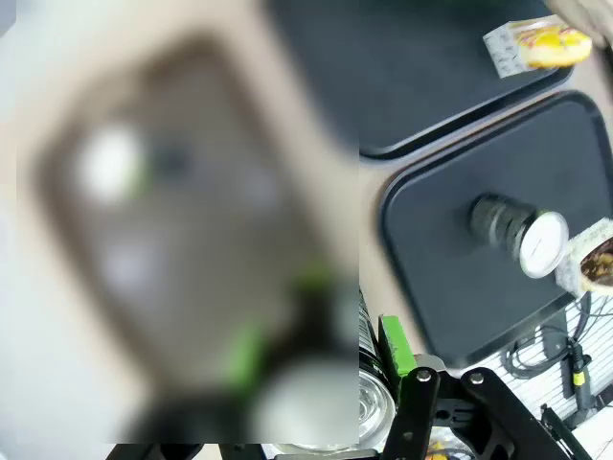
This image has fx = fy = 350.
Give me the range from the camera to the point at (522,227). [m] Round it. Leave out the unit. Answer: 0.25
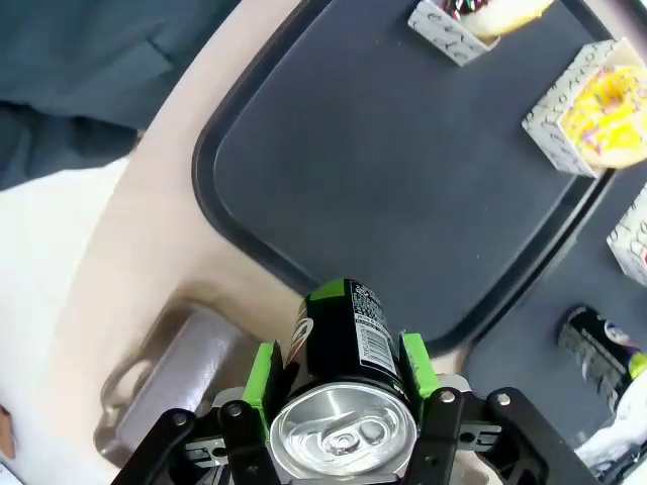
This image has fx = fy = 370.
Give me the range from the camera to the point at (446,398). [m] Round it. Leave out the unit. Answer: 0.09
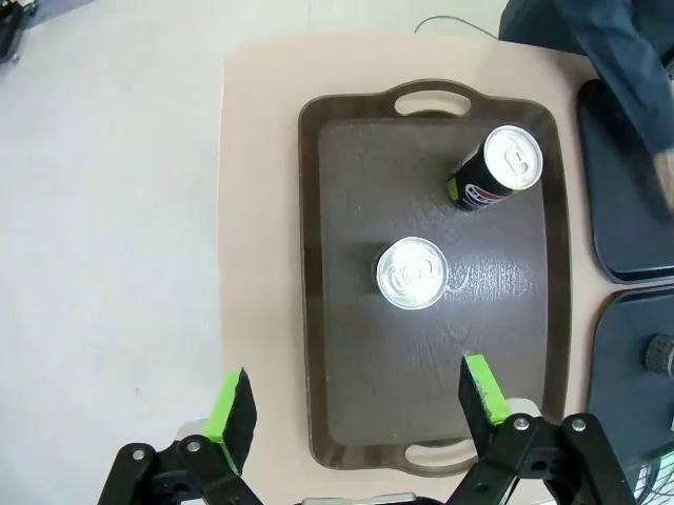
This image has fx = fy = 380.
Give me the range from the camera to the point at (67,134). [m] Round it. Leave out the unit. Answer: 0.87
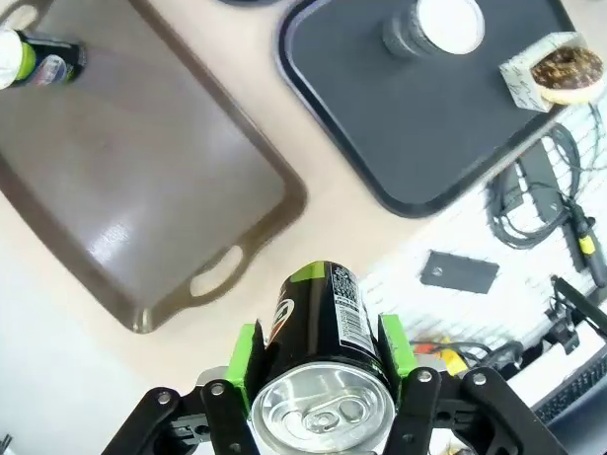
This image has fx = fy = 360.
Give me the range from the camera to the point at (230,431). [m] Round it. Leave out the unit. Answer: 0.08
